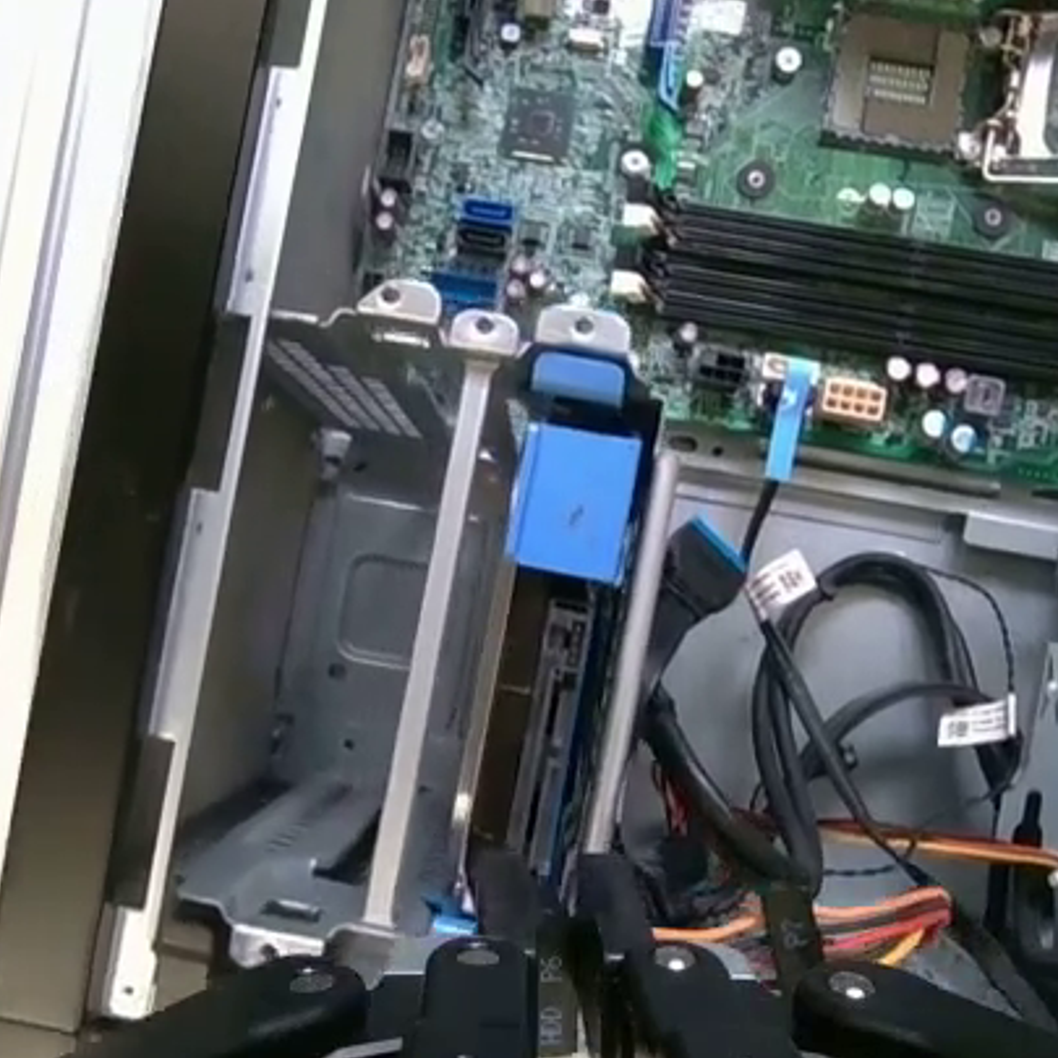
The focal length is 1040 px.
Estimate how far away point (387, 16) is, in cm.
30.9
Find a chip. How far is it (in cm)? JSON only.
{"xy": [899, 71], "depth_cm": 32.2}
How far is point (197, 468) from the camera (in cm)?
18.2
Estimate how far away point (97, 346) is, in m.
0.178
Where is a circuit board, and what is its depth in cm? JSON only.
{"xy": [526, 103], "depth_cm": 33.0}
